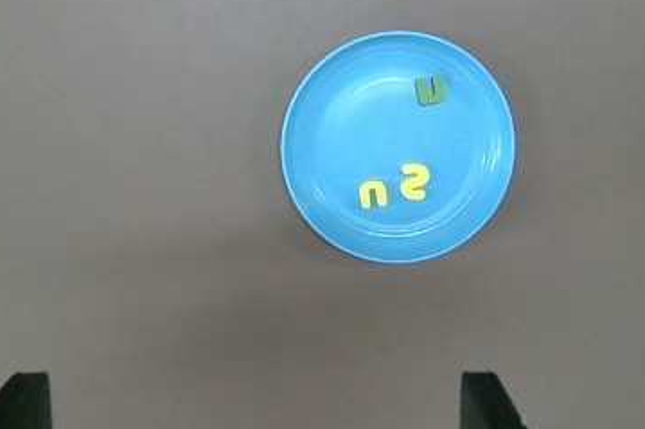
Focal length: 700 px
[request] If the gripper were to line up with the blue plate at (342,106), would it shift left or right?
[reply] Right.
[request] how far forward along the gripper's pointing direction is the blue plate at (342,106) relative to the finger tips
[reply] 44.3cm.
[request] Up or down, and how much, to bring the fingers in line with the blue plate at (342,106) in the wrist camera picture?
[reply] 3.9cm up.
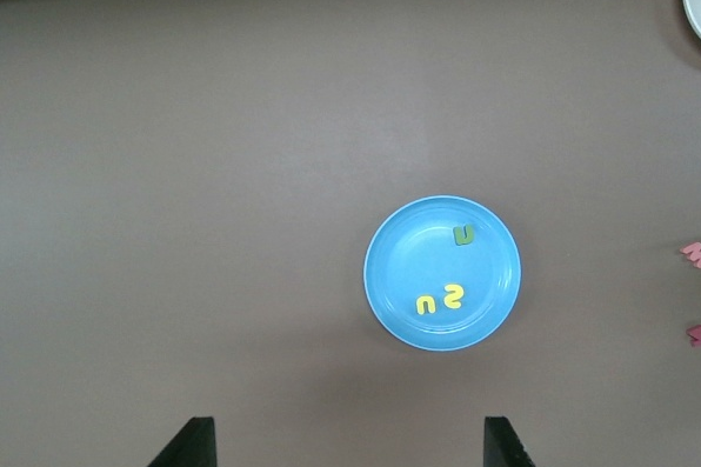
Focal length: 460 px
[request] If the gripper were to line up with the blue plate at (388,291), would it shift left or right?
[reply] Right.
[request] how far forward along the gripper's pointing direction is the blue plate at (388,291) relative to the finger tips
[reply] 42.4cm.
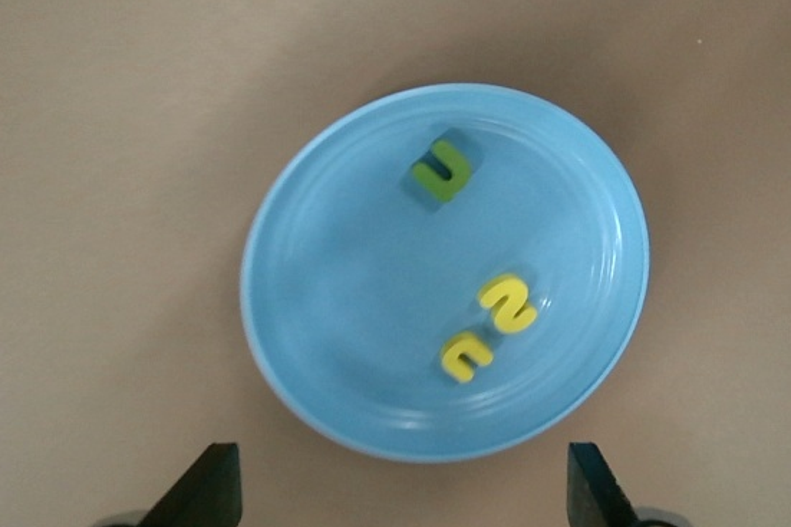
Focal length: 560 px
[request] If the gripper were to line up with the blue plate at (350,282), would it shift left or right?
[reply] Left.
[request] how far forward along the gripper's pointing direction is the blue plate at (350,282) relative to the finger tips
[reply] 11.6cm.
